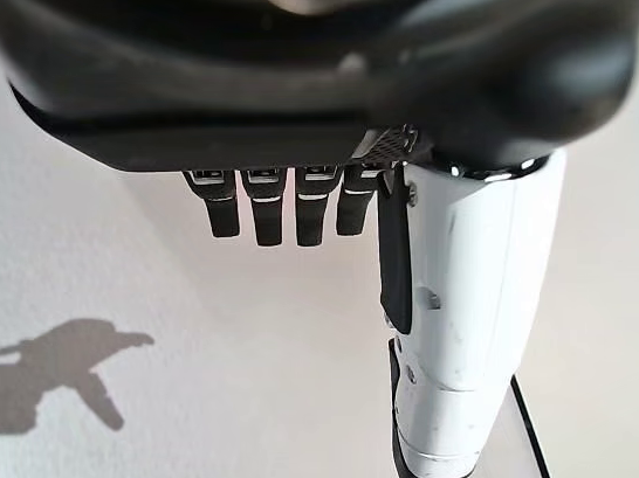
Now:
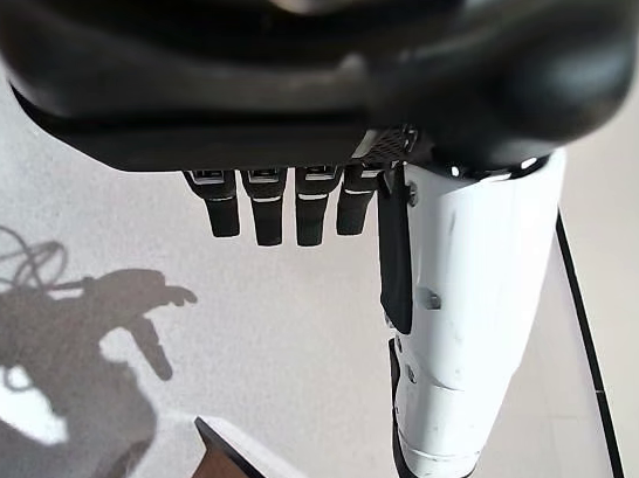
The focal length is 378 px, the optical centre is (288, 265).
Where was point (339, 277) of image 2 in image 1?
[271, 341]
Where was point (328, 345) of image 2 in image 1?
[261, 413]
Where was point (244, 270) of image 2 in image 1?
[169, 345]
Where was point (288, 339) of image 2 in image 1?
[218, 412]
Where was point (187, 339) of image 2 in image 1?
[105, 427]
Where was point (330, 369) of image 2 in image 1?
[264, 439]
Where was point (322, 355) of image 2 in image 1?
[255, 425]
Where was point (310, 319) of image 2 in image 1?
[241, 388]
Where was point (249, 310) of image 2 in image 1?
[175, 386]
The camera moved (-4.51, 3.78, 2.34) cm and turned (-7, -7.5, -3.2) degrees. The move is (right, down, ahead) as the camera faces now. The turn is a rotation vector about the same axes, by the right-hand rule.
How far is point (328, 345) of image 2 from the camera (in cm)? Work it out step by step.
Same point in image 1: (261, 413)
Lens distortion: small
Without the rotation = (261, 413) rotated by (7, 7.5, 3.2) degrees = (304, 361)
Parallax in x = 304 - 328 = -24 px
Pixels from centre = 304 - 288 = 16 px
Depth = (focal length × move right - pixels from centre × move ahead) / parallax = (378 × (-4.51) - 16 × 2.34) / (-24) = (-1704.78 - 37.44) / (-24) = -1742.22 / (-24) = 72.6 cm
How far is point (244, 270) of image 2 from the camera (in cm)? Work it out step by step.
Same point in image 1: (169, 345)
Lens distortion: small
Without the rotation = (169, 345) rotated by (7, 7.5, 3.2) degrees = (220, 291)
Parallax in x = 220 - 244 = -24 px
Pixels from centre = 220 - 288 = -68 px
Depth = (focal length × move right - pixels from centre × move ahead) / parallax = (378 × (-4.51) - (-68) × 2.34) / (-24) = (-1704.78 - (-159.12)) / (-24) = -1545.66 / (-24) = 64.4 cm
